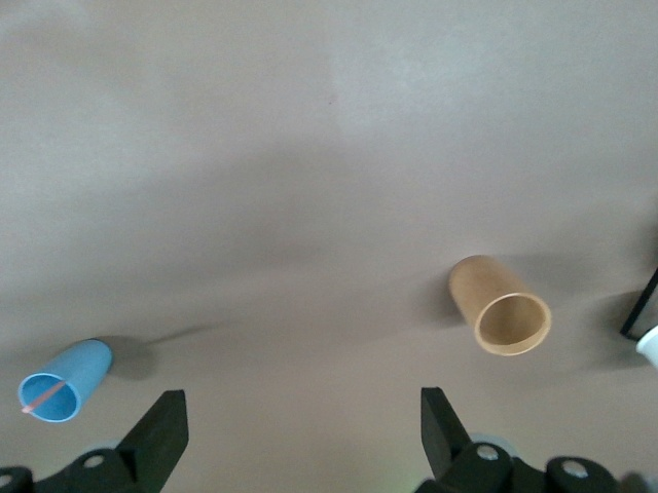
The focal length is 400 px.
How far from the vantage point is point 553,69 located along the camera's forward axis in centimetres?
47.0

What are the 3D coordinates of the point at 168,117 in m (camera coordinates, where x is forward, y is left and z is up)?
(0.501, 0.207, 0.166)

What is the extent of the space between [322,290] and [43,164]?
41.1 centimetres

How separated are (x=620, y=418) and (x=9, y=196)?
3.183 feet

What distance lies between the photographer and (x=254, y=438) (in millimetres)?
662

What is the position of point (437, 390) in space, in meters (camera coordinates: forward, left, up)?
(0.139, -0.037, -0.050)

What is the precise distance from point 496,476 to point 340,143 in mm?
454

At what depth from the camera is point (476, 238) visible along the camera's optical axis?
1.777 ft

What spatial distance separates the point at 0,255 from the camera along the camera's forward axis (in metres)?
0.57

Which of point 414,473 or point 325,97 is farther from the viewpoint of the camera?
point 414,473

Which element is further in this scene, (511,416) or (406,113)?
(511,416)

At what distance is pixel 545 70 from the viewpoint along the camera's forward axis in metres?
0.47

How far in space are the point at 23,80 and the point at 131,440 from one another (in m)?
0.56

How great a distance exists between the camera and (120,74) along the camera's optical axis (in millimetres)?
486

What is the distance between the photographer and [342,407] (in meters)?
0.64

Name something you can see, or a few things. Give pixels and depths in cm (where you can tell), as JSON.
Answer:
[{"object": "tan-brown cup", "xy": [501, 309]}, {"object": "stick", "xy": [44, 399], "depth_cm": 53.0}]

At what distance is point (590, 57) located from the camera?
0.47 m

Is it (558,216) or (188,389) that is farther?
(188,389)
